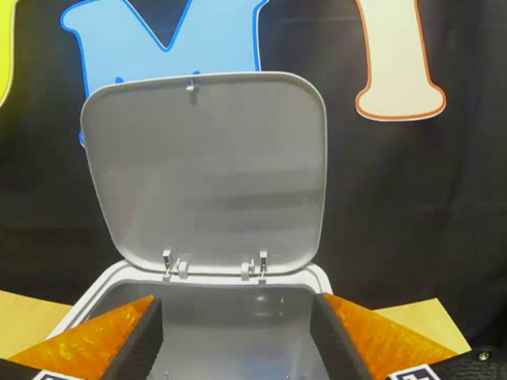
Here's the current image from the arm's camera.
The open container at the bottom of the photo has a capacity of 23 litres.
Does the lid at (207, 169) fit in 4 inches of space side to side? no
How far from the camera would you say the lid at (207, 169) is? Estimated at 10.2 inches.
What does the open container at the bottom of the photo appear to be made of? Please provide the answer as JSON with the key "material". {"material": "plastic"}
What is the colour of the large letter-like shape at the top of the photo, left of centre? Light blue
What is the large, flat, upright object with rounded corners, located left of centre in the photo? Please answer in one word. Lid
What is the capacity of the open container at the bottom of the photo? The open container has a capacity of 23 litres.
